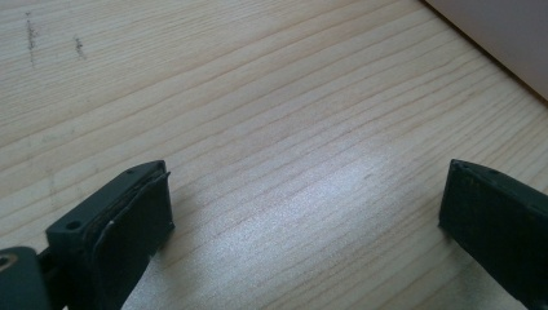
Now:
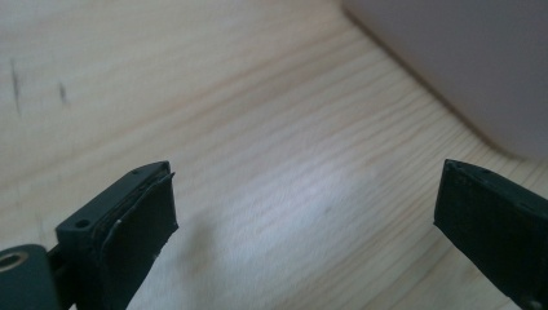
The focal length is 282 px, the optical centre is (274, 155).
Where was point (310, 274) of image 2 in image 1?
[346, 246]
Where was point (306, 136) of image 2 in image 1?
[342, 97]
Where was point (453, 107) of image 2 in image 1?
[511, 72]
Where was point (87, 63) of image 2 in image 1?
[105, 17]
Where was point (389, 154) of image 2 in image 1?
[437, 120]
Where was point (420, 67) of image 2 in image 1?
[474, 26]
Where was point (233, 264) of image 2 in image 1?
[259, 230]
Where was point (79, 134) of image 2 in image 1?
[95, 88]
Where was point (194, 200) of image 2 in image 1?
[217, 161]
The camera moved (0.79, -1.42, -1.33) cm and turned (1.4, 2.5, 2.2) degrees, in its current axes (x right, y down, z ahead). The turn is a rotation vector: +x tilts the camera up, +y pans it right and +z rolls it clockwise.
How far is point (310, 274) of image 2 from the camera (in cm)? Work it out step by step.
In image 1: (346, 246)
Lens distortion: small
With the camera's turn undone = (346, 246) rotated by (-1.4, -2.5, -2.2) degrees = (337, 250)
Shift in x = 337 − 310 = 27 px
Pixels from centre = 337 − 274 = 63 px
Depth = (focal length × move right − pixels from centre × move ahead) ÷ shift = (282 × 0.79 − 63 × (-1.33)) ÷ 27 = (222.78 − (-83.79)) ÷ 27 = 306.57 ÷ 27 = 11.4 cm
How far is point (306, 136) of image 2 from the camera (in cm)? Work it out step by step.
In image 1: (342, 97)
Lens distortion: small
With the camera's turn undone = (342, 97) rotated by (-1.4, -2.5, -2.2) degrees = (327, 102)
Shift in y = 102 − 136 = -34 px
Pixels from centre = 102 − 155 = -53 px
Depth = (focal length × move down − pixels from centre × move ahead) ÷ shift = (282 × (-1.42) − (-53) × (-1.33)) ÷ (-34) = (-400.44 − 70.49) ÷ (-34) = -470.93 ÷ (-34) = 13.9 cm
